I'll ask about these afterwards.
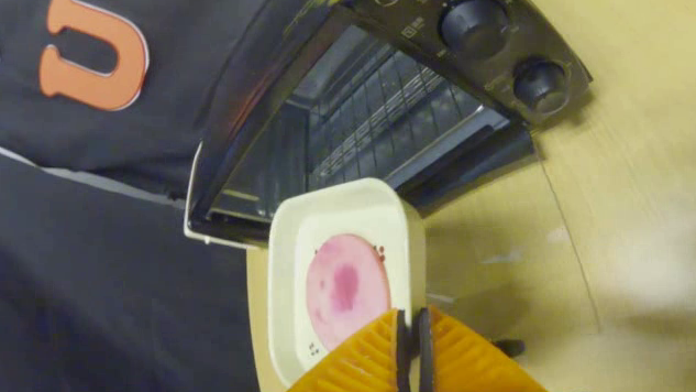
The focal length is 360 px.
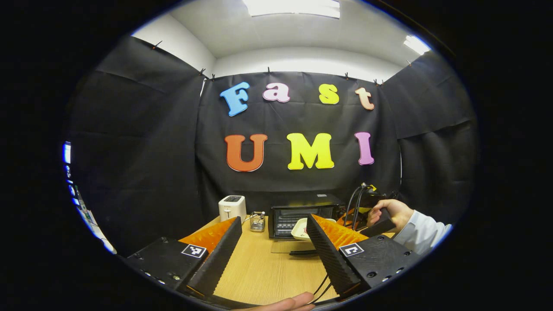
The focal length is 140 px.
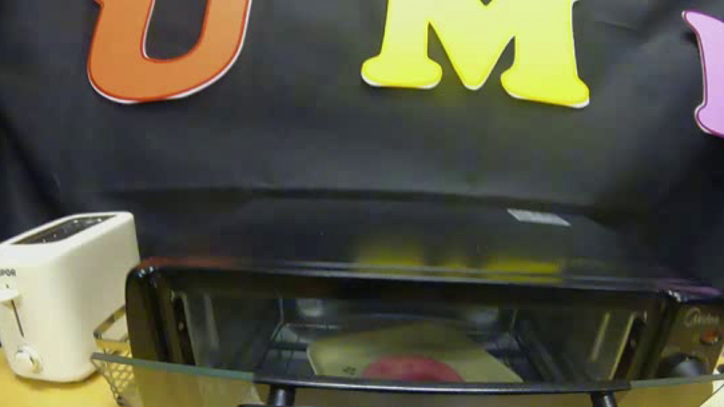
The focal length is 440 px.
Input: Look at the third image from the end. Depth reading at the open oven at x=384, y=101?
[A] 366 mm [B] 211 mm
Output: A
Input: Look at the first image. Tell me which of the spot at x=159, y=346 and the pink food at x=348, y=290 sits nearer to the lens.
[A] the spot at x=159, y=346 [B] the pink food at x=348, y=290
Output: B
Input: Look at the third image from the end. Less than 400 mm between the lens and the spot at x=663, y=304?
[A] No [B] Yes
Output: B
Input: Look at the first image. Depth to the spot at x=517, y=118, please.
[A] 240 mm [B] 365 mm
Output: A
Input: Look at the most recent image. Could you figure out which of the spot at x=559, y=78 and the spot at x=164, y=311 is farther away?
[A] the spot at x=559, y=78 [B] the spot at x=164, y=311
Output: A
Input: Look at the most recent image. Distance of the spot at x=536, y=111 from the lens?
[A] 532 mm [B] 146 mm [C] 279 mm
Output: A
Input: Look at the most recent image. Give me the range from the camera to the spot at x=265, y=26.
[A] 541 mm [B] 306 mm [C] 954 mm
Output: A
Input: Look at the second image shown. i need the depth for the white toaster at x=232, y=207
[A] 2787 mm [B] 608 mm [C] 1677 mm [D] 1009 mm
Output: B
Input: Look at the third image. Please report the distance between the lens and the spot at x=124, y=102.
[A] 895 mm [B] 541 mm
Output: B
